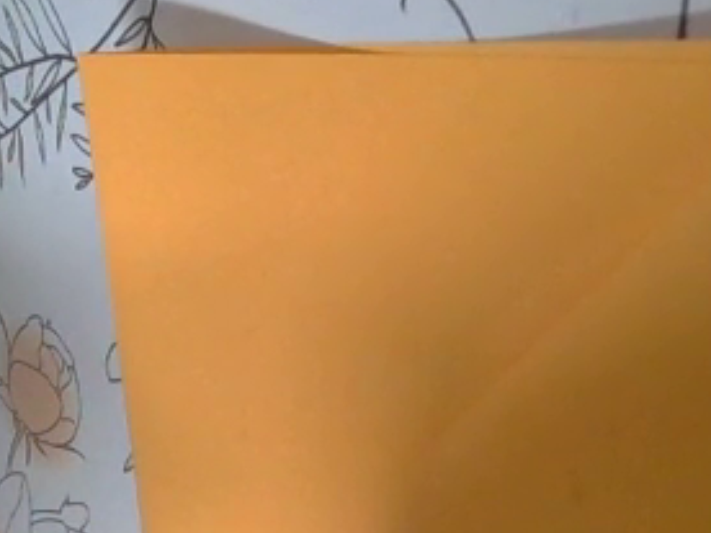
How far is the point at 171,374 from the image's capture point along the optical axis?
3.96 inches

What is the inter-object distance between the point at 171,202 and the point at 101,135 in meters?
0.012

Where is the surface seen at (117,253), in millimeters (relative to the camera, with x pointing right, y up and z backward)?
(-24, 1, -103)

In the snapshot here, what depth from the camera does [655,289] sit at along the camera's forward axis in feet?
0.201

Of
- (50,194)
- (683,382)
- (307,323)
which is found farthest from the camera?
(50,194)

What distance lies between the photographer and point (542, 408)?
6.9 centimetres

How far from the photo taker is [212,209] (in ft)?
0.300

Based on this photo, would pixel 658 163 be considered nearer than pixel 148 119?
Yes

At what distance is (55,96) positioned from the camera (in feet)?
0.357

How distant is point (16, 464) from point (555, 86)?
3.87 inches

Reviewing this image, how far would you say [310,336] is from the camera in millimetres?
85

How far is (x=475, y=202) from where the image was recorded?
0.232 ft

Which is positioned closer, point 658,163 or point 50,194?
point 658,163

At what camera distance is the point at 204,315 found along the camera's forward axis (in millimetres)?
95

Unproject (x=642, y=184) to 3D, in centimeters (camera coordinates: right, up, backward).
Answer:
(1.7, 0.5, -6.2)

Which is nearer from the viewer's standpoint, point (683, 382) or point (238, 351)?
point (683, 382)

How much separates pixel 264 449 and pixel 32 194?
0.045 m

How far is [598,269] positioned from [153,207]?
0.158 ft

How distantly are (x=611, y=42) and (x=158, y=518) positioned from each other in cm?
7.2

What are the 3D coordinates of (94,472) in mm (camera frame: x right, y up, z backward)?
(-32, -25, -119)

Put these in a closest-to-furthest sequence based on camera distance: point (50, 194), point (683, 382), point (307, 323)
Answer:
point (683, 382), point (307, 323), point (50, 194)

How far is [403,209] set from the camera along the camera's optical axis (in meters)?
0.076
